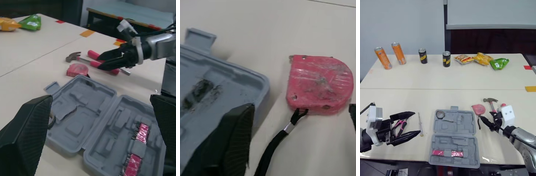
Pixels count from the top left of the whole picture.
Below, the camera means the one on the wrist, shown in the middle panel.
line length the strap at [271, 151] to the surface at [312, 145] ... 31 millimeters
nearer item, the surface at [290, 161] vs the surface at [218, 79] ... the surface at [290, 161]
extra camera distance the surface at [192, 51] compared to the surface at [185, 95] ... 31 millimeters
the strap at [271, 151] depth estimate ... 134 millimeters
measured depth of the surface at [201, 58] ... 190 millimeters
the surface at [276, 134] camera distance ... 143 millimeters
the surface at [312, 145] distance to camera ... 132 millimeters
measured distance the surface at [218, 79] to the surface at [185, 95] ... 33 millimeters
